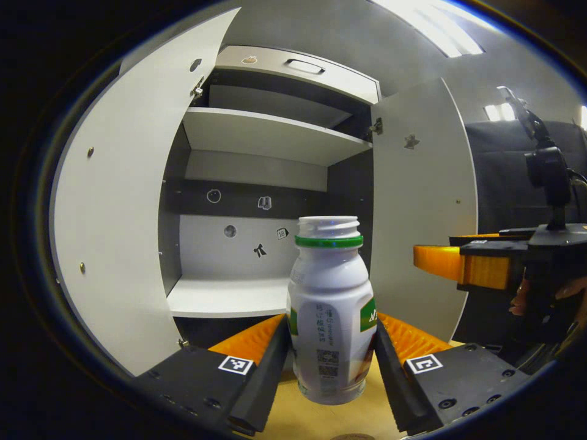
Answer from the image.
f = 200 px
the bottle located at <331, 305> depth from viewpoint: 8.6 centimetres
pixel <229, 333> or pixel <427, 310> nearer camera: Pixel <427, 310>
proximity winner pixel <327, 158> vs pixel <187, 165>: Pixel <187, 165>
the bottle located at <331, 305> to the cabinet located at <257, 183> straight line: 58.3 centimetres
